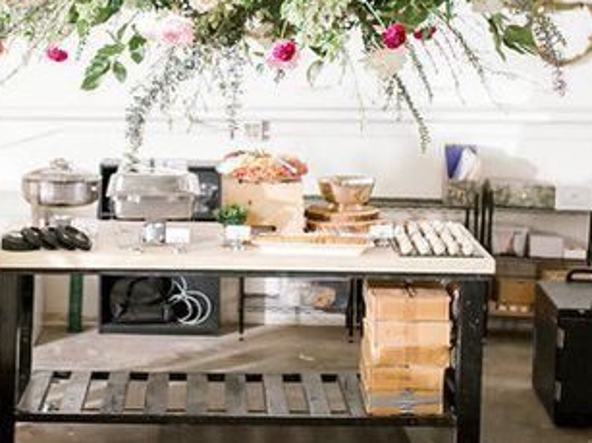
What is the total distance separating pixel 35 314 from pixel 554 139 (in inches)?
131

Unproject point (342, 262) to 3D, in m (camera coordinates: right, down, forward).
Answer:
(0.20, 0.17, 5.39)

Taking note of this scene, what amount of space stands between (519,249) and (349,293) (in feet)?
3.38

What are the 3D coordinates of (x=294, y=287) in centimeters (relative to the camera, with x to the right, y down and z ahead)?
(-1, 40, 774)

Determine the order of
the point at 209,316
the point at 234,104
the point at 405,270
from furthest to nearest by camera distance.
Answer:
the point at 209,316 → the point at 405,270 → the point at 234,104

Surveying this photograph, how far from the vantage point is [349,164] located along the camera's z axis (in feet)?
25.6

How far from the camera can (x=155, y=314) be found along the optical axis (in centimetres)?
746

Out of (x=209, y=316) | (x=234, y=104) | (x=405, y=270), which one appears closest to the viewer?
(x=234, y=104)

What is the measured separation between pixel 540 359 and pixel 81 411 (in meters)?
2.35

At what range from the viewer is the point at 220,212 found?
6094mm

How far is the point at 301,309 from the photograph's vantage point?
7.77 meters

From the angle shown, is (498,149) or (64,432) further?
(498,149)

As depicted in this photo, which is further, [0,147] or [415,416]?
[0,147]

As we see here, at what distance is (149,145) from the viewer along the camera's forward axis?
769 centimetres

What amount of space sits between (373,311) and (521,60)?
274 cm

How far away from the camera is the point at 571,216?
7.86m

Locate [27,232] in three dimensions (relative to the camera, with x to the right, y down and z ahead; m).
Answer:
(-1.16, 0.05, 5.39)

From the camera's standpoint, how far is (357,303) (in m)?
7.62

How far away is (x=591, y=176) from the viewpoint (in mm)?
7891

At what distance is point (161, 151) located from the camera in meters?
7.71

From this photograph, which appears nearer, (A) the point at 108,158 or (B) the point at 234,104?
(B) the point at 234,104

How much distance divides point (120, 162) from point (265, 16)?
4.61 m

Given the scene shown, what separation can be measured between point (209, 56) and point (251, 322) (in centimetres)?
508
